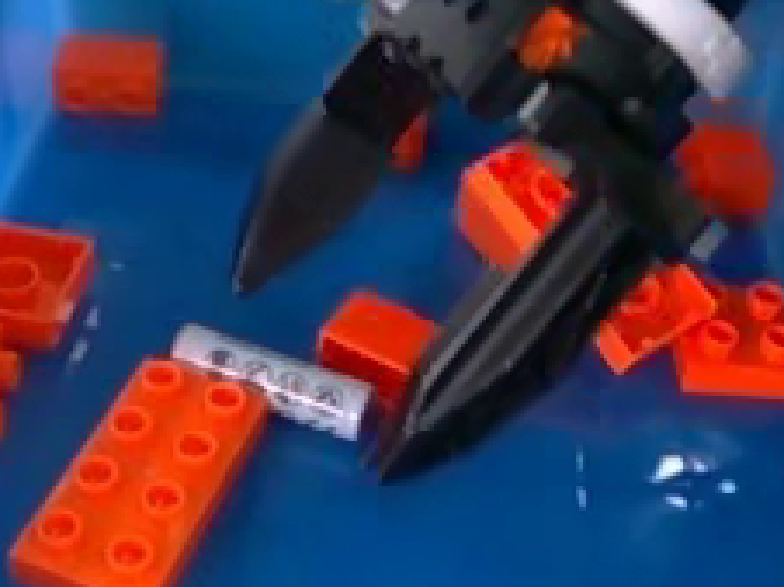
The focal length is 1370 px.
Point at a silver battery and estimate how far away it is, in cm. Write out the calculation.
Location: (303, 394)
Opposite edges: (176, 349), (366, 415)
Apparent span = √((366 − 176)² + (415 − 349)²) = 201 px
True span ≈ 4.5 cm
Depth = focal length × true span ÷ apparent span = 1370 × 4.5 ÷ 201 = 30.7 cm
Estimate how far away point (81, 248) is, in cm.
32.1
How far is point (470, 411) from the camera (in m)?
0.280
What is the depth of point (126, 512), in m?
0.272
